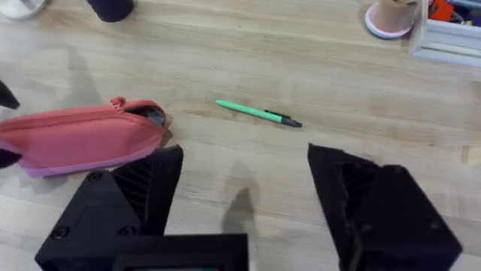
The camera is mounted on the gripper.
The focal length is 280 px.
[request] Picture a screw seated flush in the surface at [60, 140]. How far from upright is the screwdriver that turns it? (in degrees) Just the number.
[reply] 56
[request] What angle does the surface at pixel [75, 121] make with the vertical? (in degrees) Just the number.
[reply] 76
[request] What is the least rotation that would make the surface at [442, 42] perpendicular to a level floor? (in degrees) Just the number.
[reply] 42
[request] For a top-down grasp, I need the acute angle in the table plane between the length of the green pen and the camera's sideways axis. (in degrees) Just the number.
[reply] 19
